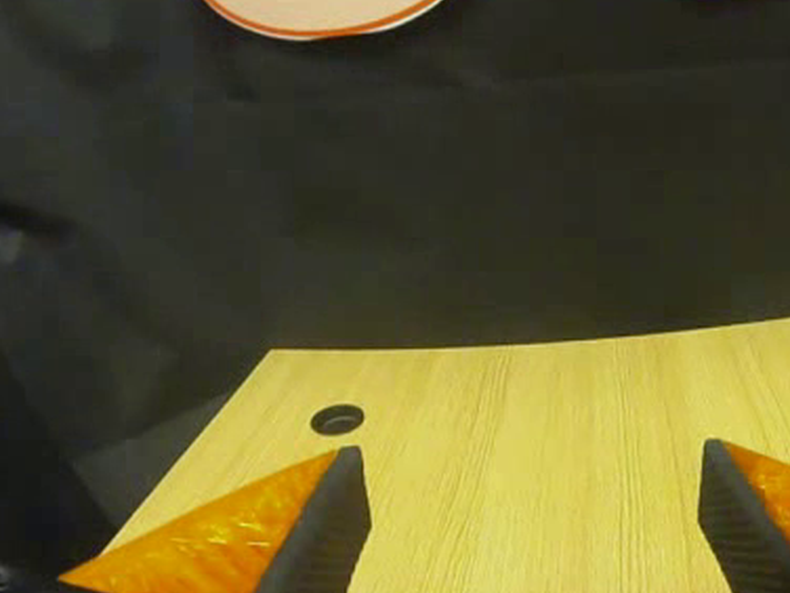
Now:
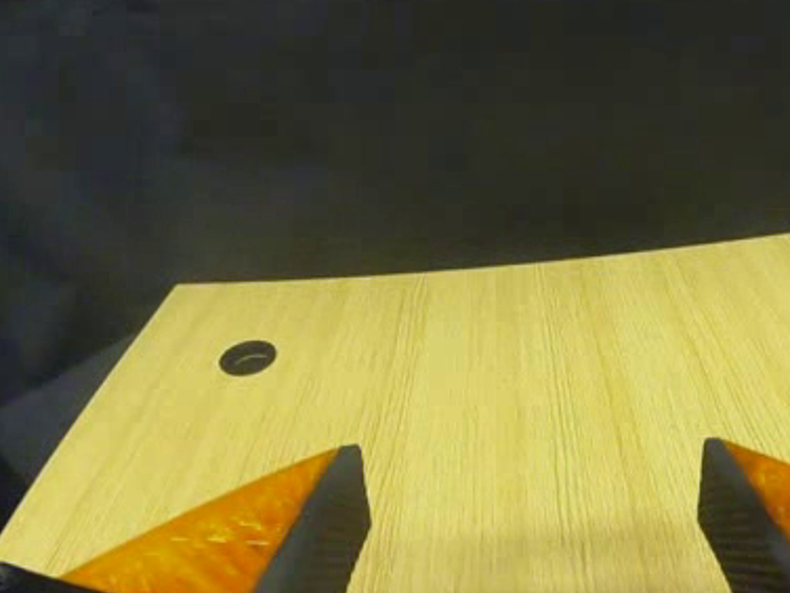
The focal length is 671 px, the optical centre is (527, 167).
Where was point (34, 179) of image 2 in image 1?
[138, 247]
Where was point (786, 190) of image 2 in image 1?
out of view
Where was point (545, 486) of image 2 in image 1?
[609, 545]
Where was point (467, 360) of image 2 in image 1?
[544, 427]
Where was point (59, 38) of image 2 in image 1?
[165, 120]
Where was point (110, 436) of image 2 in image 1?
[201, 485]
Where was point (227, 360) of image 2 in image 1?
[318, 421]
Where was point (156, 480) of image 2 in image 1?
hidden
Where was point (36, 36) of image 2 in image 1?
[142, 117]
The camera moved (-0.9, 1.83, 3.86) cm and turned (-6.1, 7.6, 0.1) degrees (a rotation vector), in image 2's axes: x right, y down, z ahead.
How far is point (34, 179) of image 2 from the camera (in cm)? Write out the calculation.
Match in image 1: (138, 247)
Lens distortion: too large to triangulate
Estimated depth ≈ 48.9 cm
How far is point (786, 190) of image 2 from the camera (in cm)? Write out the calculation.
Match in image 1: out of view, so can't triangulate
Estimated depth ≈ 59.9 cm
